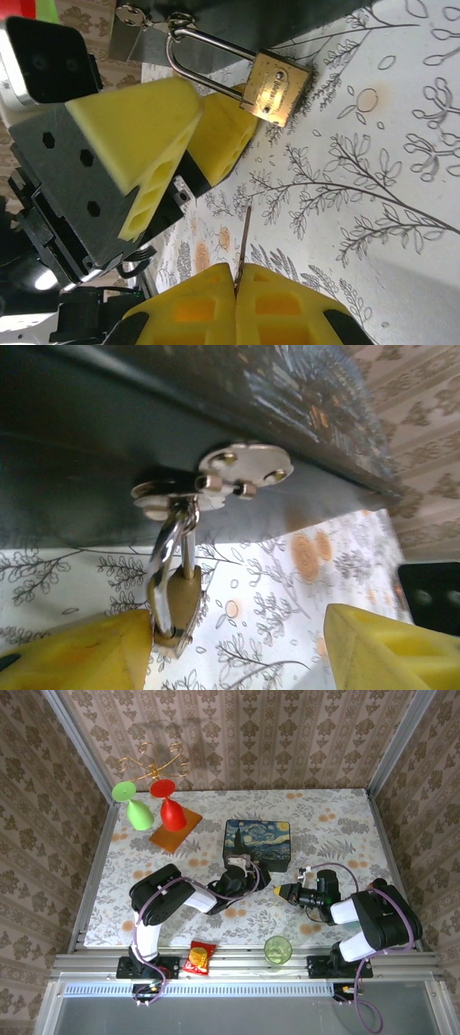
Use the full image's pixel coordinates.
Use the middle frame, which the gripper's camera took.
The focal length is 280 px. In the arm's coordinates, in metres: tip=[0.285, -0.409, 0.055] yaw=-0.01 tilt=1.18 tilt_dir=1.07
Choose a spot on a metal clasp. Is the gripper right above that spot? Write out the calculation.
Metal clasp: pixel (244, 467)
Going straight down, the gripper lands at: (201, 625)
Offset right in the picture ~ -0.041 m (measured in the arm's xy plane; from this camera angle, the point appears right of the landing spot)
Offset up in the picture ~ 0.019 m
Picture right, in the arm's axes = (cos(yaw), sin(yaw)) = (cos(-0.01), sin(-0.01)) = (1.000, -0.010)
Picture up, in the arm's axes = (-sin(yaw), cos(yaw)) = (0.010, 1.000)
Move = offset right * picture right + offset up * picture up = -0.041 * (1.000, -0.010) + 0.019 * (0.010, 1.000) = (-0.041, 0.019) m
New position = tip + move = (0.285, -0.409) + (-0.041, 0.019) = (0.244, -0.390) m
Length of the move = sqrt((-0.041)**2 + 0.019**2) = 0.045 m
Lined up (within 0.02 m)? 0.045 >= 0.02, so no
